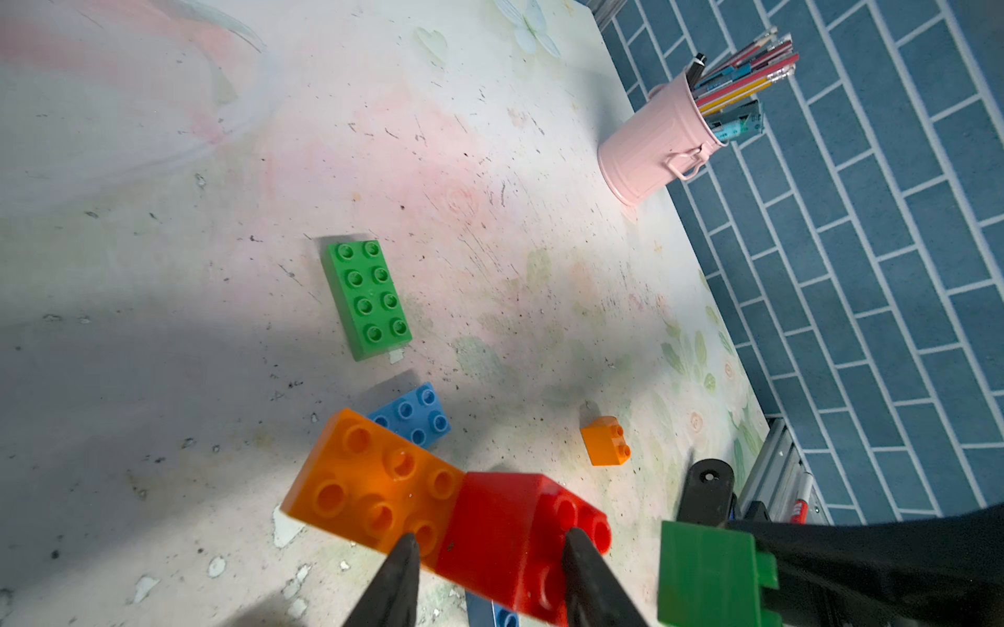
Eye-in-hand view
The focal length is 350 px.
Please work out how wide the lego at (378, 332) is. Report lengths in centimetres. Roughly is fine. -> About 3 centimetres, judging by the image.
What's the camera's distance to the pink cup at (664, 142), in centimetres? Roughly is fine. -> Depth: 40 centimetres.
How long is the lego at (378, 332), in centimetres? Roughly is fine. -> I'd say 6 centimetres.
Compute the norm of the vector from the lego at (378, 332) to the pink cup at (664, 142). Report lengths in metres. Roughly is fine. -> It comes to 0.38 metres.
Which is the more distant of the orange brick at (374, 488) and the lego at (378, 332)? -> I think the lego.
